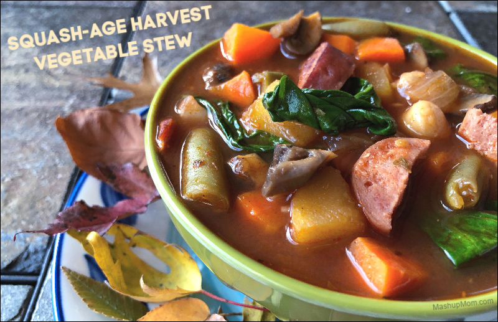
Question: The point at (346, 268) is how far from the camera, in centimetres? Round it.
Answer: Approx. 18 cm

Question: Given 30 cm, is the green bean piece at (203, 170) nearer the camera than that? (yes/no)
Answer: Yes

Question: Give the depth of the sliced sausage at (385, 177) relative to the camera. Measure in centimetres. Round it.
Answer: Approx. 18 cm

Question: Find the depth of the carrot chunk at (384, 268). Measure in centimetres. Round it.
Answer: Approx. 17 cm

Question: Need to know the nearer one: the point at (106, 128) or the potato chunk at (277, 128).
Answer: The potato chunk at (277, 128)

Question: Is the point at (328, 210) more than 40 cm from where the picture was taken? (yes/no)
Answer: No

